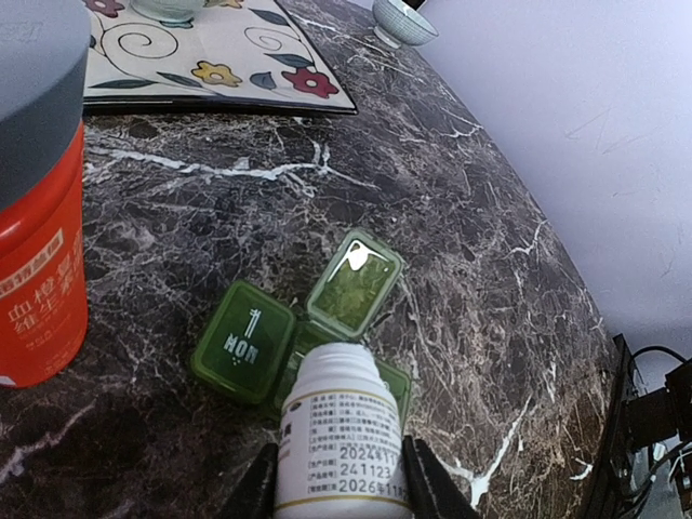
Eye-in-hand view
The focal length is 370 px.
The spot at pixel (610, 256) — depth? Measure in metres. Return JSON.

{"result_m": 0.481}

Could you tell me how far apart the spot at pixel (244, 388) and the spot at pixel (554, 114) really are? Measure in metres. Return JSON.

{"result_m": 0.607}

How much further from the lens than the spot at pixel (351, 195) is the spot at pixel (554, 114)? Measure in metres. Return JSON.

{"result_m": 0.258}

Find the distance between the spot at pixel (610, 256) and the spot at pixel (318, 162). Measure in metres. Return JSON.

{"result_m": 0.514}

Looking at this photo, is the spot at pixel (318, 162) or the spot at pixel (198, 145) farther from where the picture was taken? Return JSON.

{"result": "spot at pixel (318, 162)"}

does the spot at pixel (244, 388) exceed 0.08 metres in distance from the camera
Return JSON.

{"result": true}

How far back from the lens is the spot at pixel (492, 23)? Measure in metres. Return JSON.

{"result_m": 0.525}

